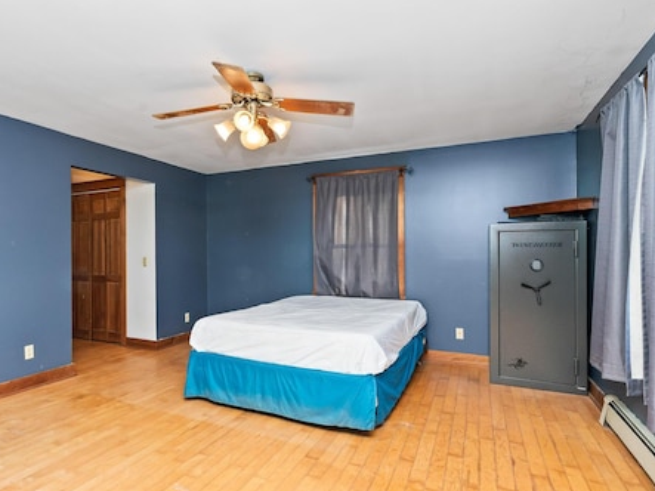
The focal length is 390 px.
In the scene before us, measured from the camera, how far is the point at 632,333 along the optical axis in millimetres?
2355

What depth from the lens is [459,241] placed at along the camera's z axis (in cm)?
456

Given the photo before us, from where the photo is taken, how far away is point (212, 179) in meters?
5.71

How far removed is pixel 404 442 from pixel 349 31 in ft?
8.12

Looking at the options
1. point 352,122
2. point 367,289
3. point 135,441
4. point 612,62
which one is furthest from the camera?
point 367,289

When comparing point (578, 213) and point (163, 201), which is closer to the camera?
point (578, 213)

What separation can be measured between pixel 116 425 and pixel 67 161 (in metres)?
2.63

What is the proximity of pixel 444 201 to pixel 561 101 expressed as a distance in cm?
148

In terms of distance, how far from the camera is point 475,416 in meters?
3.00

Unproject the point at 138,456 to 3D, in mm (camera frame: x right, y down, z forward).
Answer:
(-1141, 1264, 2181)

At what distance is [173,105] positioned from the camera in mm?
3087

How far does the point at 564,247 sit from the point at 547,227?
218 mm

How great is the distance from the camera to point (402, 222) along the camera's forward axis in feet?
15.5

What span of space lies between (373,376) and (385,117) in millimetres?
2253

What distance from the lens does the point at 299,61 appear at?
248 cm

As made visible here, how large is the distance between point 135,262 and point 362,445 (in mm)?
3787

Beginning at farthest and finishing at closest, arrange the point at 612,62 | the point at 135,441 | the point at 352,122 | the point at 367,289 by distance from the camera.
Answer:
the point at 367,289, the point at 352,122, the point at 612,62, the point at 135,441

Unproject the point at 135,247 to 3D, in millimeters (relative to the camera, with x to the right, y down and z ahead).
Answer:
(-2531, 32, 4860)

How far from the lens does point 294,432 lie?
2631mm

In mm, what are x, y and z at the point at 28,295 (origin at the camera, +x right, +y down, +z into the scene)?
(-2745, 454, 3278)

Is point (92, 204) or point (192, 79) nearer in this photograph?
point (192, 79)

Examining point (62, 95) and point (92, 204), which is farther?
point (92, 204)

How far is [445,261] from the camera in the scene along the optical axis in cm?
459
